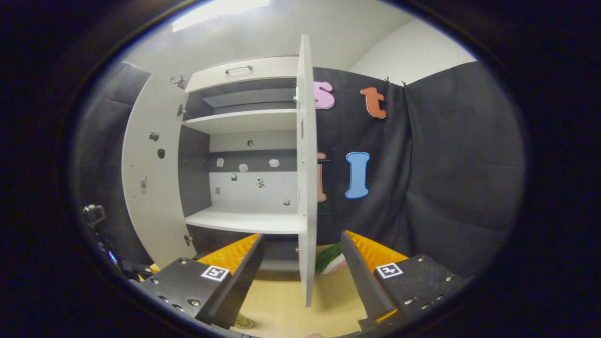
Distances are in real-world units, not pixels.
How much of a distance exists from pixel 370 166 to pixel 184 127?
1006mm

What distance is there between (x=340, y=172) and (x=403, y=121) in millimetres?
646

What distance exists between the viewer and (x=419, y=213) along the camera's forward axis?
73.5 centimetres

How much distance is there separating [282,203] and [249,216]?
0.183 metres

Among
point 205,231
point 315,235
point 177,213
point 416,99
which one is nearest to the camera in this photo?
point 315,235

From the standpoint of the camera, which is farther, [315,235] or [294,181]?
[294,181]

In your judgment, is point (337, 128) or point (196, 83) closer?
point (196, 83)

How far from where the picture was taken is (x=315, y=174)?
0.205m

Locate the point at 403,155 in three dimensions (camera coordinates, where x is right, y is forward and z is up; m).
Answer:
(0.697, 0.859, 0.134)

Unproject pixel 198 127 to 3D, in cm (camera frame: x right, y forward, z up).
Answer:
(-45.2, 52.2, 22.7)

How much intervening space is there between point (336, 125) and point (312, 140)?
687 millimetres

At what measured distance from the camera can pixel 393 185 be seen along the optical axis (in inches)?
34.14

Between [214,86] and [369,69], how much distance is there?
1.884m

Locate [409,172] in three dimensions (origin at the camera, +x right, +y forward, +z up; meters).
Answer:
(0.754, 0.855, -0.001)

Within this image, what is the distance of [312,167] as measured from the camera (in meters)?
0.204

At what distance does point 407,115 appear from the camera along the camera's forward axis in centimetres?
83.2

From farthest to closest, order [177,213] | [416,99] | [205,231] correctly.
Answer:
[416,99] > [205,231] > [177,213]

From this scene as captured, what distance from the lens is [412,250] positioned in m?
0.732

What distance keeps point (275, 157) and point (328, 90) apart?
57.7cm

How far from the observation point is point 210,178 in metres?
0.692

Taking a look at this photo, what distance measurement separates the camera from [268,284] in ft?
1.584

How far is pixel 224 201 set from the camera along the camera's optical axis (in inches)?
27.71

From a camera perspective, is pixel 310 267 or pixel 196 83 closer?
pixel 310 267
